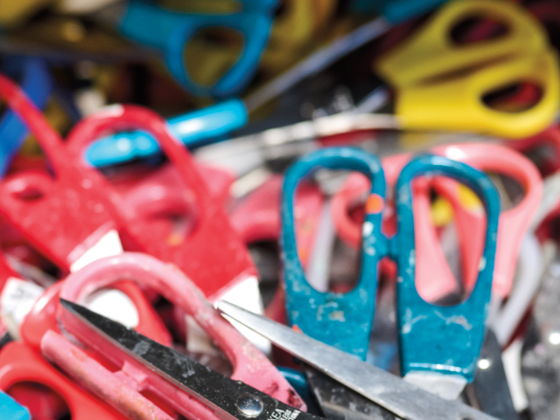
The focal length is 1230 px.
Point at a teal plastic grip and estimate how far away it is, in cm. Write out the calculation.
Location: (423, 318)
Edge pixels: (440, 372), (442, 158)
Size in the image = sqrt((442 - 440)^2 + (372 - 158)^2) = 214 px
True size: about 6.1 cm
Distance = focal length * true size / size in the image = 1230 * 6.1 / 214 = 35.1 cm
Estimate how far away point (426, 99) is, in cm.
44.2
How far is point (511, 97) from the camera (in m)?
0.454
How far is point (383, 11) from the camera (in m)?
0.467
